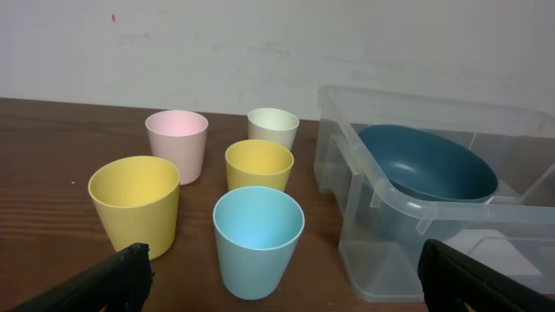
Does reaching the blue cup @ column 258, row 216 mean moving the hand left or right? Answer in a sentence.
Relative to my fingers, the blue cup @ column 258, row 216 is on my left.
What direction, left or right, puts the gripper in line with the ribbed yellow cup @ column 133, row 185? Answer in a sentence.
The lateral correction needed for the ribbed yellow cup @ column 133, row 185 is to the left.
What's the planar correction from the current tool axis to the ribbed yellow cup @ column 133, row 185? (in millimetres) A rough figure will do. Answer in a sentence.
In the gripper's frame, pointing the fingers straight at the ribbed yellow cup @ column 133, row 185 calls for a shift of 151 millimetres left and 84 millimetres down.
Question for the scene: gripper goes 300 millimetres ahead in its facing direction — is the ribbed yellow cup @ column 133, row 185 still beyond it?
no
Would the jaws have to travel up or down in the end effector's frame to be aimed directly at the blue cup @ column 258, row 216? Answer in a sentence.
In the tool frame, the vertical direction toward the blue cup @ column 258, row 216 is down.
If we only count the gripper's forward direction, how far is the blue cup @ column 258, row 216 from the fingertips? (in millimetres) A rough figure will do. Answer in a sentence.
The fingertips would draw even with the blue cup @ column 258, row 216 after a forward move of 151 millimetres.
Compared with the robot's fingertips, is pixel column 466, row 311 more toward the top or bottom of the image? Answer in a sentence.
Pixel column 466, row 311 is closer to the bottom edge than the robot's fingertips.
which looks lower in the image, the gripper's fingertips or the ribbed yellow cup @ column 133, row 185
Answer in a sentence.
In the image, the gripper's fingertips appear lower than the ribbed yellow cup @ column 133, row 185.
